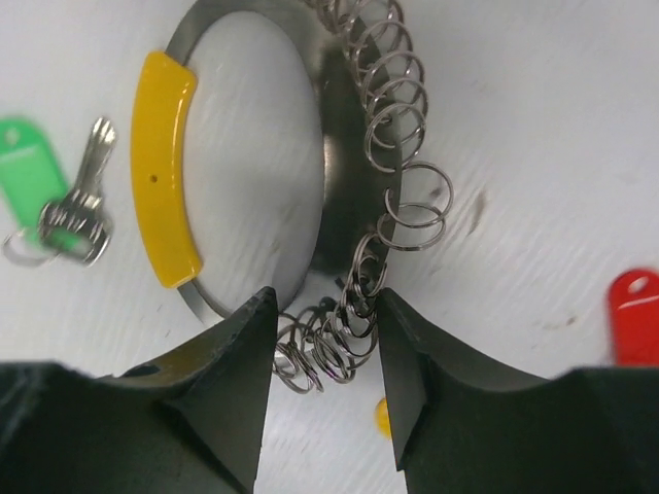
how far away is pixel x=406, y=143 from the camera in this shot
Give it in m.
I'd estimate 0.136 m.
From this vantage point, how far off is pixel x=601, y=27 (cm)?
That's 12.3 cm.
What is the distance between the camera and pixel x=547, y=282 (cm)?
The depth is 14.7 cm.
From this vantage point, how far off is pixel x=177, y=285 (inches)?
Looks like 5.9 in.
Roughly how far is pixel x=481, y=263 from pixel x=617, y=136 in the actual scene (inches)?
Roughly 2.4 in in a straight line.
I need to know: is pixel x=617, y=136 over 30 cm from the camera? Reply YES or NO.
NO.
